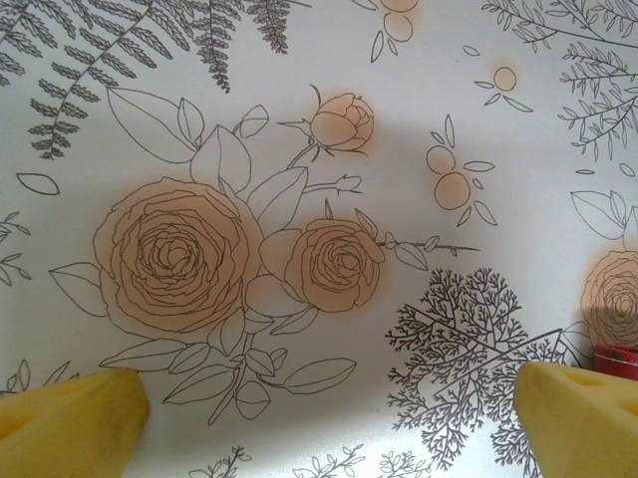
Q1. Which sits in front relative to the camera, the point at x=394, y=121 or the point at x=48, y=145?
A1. the point at x=48, y=145

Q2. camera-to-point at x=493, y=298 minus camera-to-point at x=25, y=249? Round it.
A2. approximately 3 centimeters

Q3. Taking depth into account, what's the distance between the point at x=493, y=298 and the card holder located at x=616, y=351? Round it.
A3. approximately 4 centimeters

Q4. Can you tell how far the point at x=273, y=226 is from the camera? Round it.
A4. approximately 10 centimeters

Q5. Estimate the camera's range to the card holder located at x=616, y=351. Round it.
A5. approximately 12 centimeters

